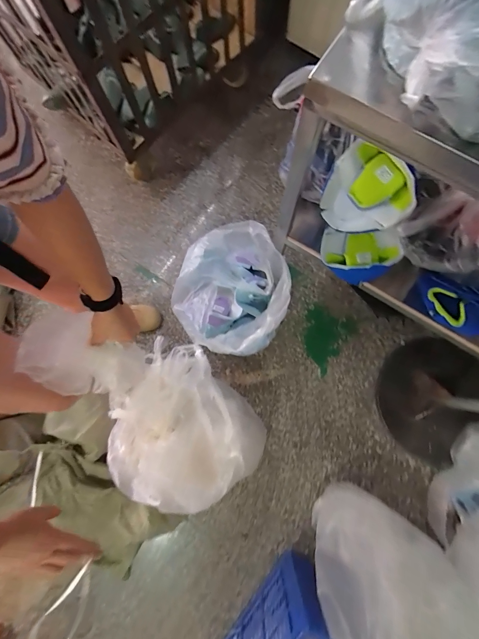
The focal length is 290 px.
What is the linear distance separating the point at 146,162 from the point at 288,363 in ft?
3.19

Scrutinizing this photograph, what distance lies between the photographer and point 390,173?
1.955 ft

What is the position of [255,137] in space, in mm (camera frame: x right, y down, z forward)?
(67, -759, 1221)

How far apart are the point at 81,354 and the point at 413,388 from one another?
97.1 centimetres

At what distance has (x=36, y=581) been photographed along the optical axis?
0.88m

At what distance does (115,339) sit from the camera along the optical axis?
50.3 centimetres

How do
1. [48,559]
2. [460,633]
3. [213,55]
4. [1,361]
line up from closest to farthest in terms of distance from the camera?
[48,559]
[1,361]
[460,633]
[213,55]

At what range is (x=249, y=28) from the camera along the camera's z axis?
3.454 feet

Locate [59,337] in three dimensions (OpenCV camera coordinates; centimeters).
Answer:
(-31.1, 3.2, 50.7)

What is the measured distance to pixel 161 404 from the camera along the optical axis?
789 mm

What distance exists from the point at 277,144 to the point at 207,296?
2.487ft

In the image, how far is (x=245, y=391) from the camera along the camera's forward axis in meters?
1.03

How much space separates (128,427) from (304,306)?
0.70 metres

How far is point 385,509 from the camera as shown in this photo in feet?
2.66

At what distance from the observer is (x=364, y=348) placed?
1039mm

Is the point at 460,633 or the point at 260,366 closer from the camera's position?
the point at 460,633

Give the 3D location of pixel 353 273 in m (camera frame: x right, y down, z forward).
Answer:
(0.255, -0.103, 0.654)

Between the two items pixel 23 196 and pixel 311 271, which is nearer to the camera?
pixel 23 196

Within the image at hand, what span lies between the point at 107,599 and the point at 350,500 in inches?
32.64

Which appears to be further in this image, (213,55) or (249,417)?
(213,55)

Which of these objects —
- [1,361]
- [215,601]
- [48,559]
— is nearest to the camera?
[48,559]

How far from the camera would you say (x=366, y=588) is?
674mm

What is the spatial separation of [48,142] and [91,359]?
1.106ft
